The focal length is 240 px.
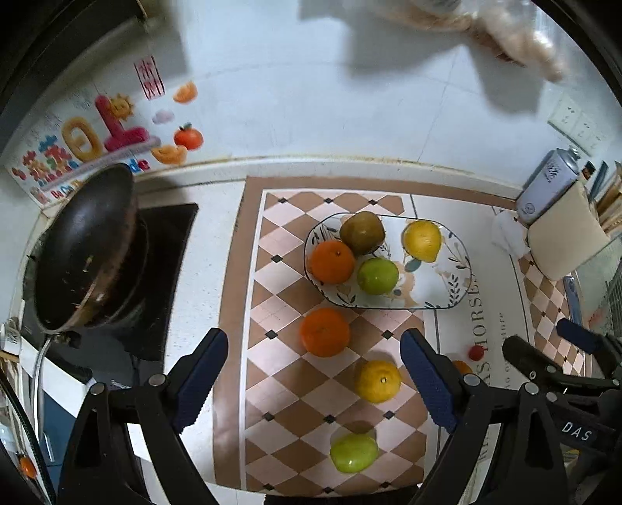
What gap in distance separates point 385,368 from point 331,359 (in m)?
0.083

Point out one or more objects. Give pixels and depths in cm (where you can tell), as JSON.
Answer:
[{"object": "green fruit", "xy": [354, 453], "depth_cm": 21.8}, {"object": "wok", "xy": [87, 249]}, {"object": "bench mat", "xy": [271, 272], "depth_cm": 37.2}, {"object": "floral plate", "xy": [447, 287], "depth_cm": 34.7}, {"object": "yellow citrus", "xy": [378, 380], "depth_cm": 25.0}]

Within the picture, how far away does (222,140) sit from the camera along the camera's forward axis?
38.2 cm

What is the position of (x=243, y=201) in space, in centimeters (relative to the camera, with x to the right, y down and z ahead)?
(-13.3, -11.9, 43.4)

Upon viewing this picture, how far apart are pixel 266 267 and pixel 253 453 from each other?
29.1cm

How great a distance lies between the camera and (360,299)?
0.336m

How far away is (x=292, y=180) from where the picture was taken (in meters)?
0.454

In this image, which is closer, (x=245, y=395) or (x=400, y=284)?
(x=245, y=395)

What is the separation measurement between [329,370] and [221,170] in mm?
417

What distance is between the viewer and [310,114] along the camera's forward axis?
34.0cm

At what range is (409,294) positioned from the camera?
1.131 feet

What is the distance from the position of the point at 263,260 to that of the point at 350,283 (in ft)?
0.469

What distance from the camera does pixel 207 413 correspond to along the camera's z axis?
0.274 m

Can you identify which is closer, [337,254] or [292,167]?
[337,254]

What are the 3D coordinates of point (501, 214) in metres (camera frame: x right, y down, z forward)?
(0.442, -0.115, 0.422)

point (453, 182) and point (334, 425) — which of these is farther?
point (453, 182)

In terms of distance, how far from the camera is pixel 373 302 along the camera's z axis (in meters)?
0.333

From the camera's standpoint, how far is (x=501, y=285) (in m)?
0.357
